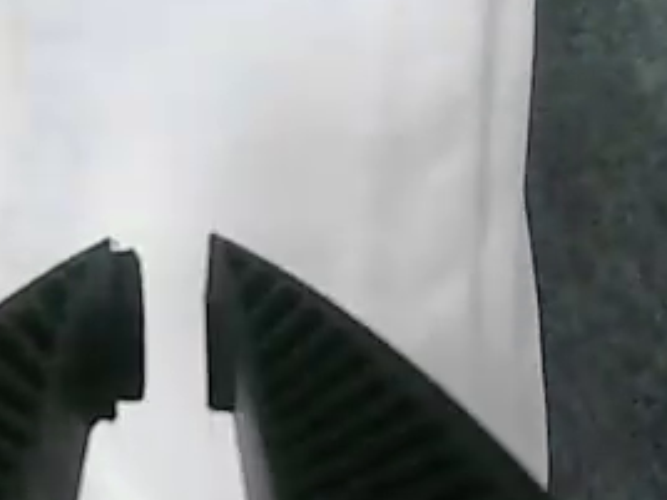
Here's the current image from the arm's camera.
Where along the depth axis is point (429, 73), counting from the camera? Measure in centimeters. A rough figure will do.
The depth is 18 cm.

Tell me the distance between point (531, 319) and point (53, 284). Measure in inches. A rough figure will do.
Roughly 4 in in a straight line.

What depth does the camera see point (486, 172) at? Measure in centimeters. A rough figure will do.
Maybe 19 cm.

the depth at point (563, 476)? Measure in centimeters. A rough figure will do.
Approximately 25 cm.

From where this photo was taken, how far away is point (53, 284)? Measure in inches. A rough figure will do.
5 in, roughly.

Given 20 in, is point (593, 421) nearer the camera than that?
Yes

